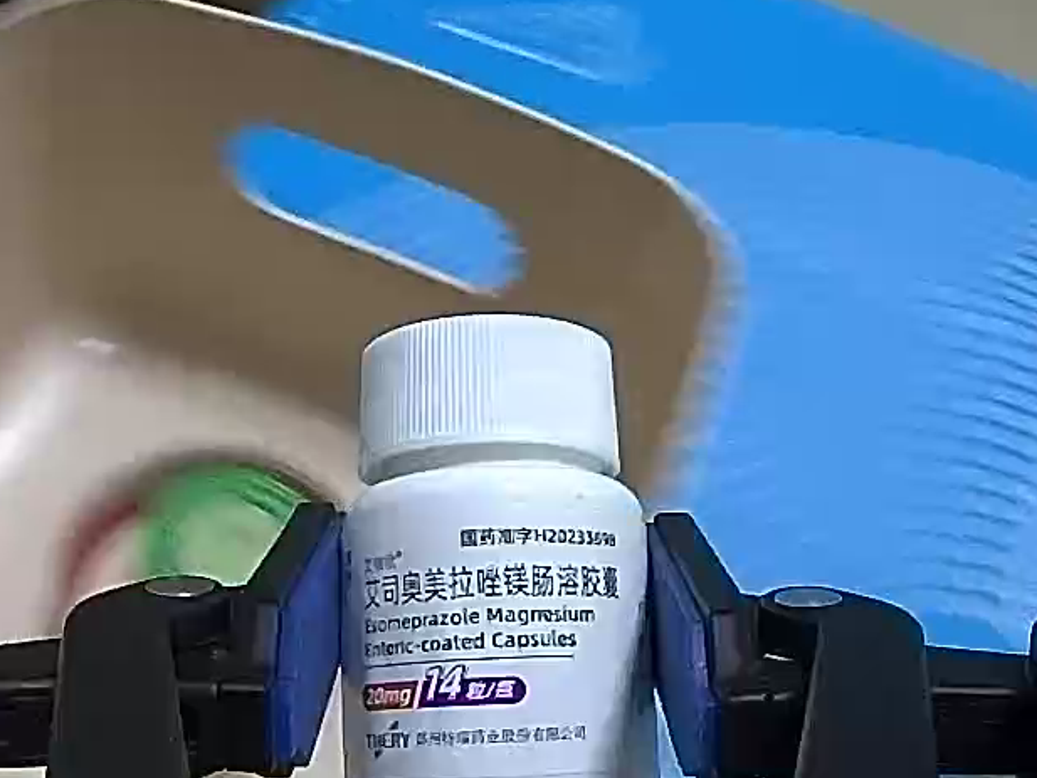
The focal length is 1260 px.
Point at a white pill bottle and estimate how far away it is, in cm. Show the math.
Pixel: (491, 588)
Edges: (344, 582), (648, 568)
Size in pixels = √((648 - 344)² + (582 - 568)²) = 304 px
Real size ≈ 3.2 cm
Distance = focal length · real size / size in pixels = 1260 · 3.2 / 304 = 13.3 cm
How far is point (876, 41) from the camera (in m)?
0.548
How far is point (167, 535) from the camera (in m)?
0.318
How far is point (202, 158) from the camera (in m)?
0.341
